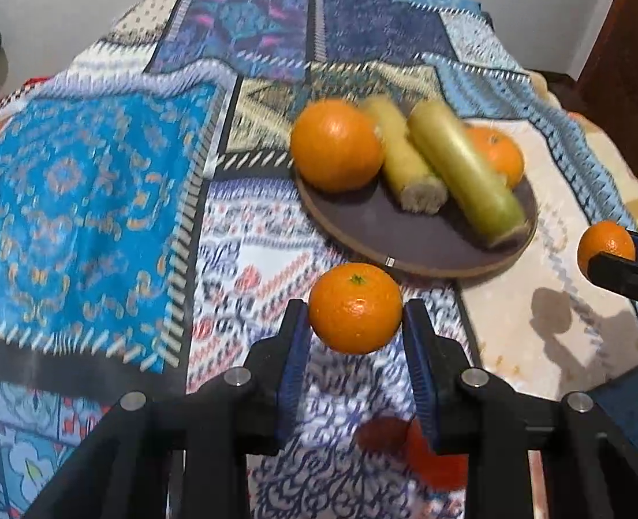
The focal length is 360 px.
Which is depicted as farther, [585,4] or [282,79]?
[585,4]

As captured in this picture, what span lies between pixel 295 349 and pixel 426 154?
0.599 ft

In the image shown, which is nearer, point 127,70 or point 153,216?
point 153,216

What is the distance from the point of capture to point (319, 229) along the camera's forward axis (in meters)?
0.240

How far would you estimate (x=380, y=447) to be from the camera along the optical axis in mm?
161

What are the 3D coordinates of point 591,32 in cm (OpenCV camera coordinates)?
(160.2, -132.1, 131.3)

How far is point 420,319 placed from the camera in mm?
107

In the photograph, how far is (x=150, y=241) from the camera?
0.738 feet

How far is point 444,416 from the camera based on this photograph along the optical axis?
7.2 centimetres

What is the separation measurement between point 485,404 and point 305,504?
121 mm

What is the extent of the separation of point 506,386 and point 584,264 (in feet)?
0.417

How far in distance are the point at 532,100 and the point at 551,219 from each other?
0.247 meters

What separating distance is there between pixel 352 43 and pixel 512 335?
1.322ft

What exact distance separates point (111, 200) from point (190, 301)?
9.8 centimetres

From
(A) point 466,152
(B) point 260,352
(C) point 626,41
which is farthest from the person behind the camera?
(C) point 626,41

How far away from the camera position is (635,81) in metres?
1.157

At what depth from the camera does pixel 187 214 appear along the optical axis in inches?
9.16

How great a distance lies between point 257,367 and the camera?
8.9 cm

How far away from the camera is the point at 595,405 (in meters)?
0.060

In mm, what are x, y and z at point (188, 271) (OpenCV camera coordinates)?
(-83, 9, 215)

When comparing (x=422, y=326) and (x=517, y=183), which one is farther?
(x=517, y=183)

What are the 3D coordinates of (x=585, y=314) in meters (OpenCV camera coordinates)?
(0.199, 0.048, 0.212)

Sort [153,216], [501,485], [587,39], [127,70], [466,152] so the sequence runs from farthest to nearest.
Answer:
[587,39]
[127,70]
[153,216]
[466,152]
[501,485]
